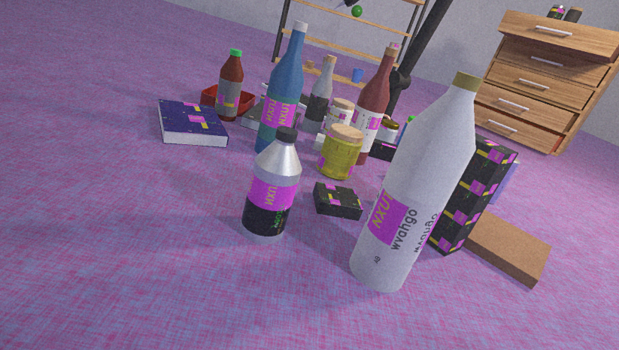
- distance to the spot at x=4, y=3 minus distance to the book seen at x=191, y=125: 67cm
- foreground pick, the spot at x=229, y=272 vs the jar seen at x=387, y=131: the spot at x=229, y=272
- spatial distance the jar seen at x=387, y=131 to the bottle seen at x=229, y=87: 48cm
